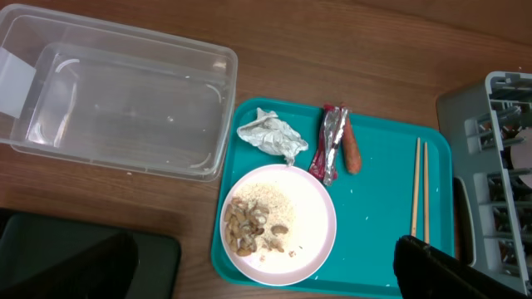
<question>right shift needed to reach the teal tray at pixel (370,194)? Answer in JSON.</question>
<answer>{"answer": true}</answer>
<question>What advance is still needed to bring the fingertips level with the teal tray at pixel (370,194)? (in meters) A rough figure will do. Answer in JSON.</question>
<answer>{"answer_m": 0.32}</answer>
